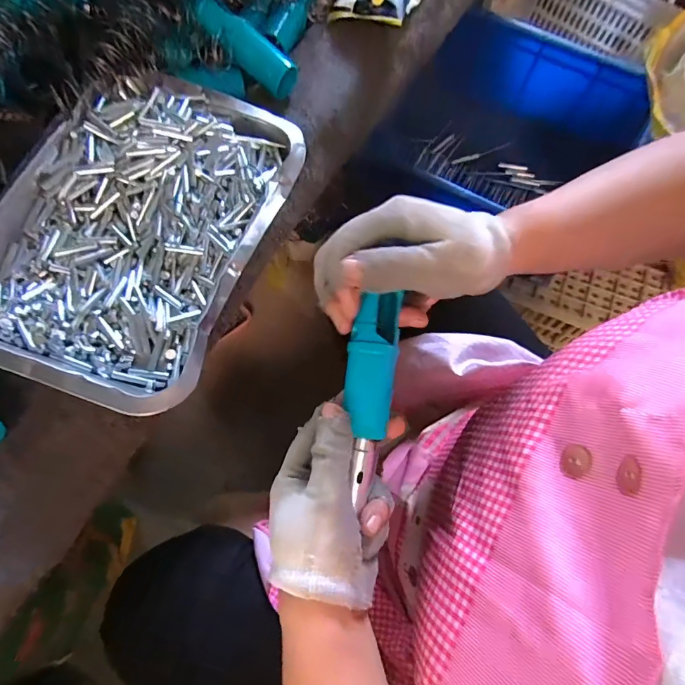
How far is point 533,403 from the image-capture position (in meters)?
0.244

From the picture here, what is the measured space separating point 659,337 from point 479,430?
11.3 cm

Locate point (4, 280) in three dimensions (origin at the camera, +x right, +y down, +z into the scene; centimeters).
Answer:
(-23.3, -4.1, 27.6)

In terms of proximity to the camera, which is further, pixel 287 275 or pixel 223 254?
pixel 287 275

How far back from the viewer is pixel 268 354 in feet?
3.032

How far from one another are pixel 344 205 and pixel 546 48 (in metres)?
0.449

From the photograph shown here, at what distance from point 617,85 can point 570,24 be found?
61.3 centimetres

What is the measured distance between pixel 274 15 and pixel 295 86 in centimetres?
7.8

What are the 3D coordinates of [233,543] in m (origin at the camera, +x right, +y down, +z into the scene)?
(-0.127, 0.235, 0.451)

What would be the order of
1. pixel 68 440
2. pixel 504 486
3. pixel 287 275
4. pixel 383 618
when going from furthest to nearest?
pixel 287 275 → pixel 383 618 → pixel 68 440 → pixel 504 486

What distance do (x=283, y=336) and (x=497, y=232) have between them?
0.735 m

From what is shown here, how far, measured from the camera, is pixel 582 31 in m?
1.115

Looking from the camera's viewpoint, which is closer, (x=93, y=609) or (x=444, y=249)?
(x=444, y=249)

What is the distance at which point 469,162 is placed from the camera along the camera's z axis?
2.543 feet

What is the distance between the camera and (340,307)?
0.249 meters

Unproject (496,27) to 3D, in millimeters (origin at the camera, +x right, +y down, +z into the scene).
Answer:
(227, -464, 659)

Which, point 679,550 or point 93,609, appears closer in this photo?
point 679,550

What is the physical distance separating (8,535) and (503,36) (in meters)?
0.848

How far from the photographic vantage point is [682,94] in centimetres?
52.1

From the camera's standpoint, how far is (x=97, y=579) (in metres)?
0.589

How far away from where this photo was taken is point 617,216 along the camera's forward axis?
28.2 centimetres

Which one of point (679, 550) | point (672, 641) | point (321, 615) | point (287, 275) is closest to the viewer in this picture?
point (672, 641)

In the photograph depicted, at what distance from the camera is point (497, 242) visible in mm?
255
